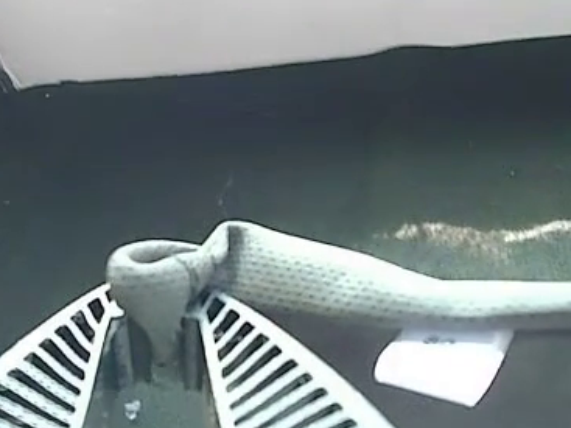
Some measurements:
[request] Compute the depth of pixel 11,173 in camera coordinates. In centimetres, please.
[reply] 66.7 cm.
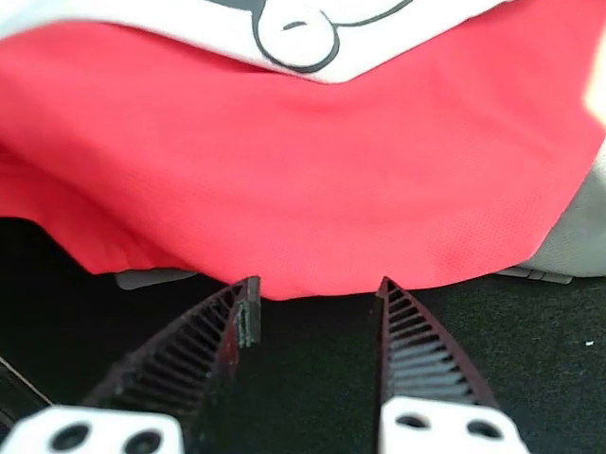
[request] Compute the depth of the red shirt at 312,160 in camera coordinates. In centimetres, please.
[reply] 17.6 cm.
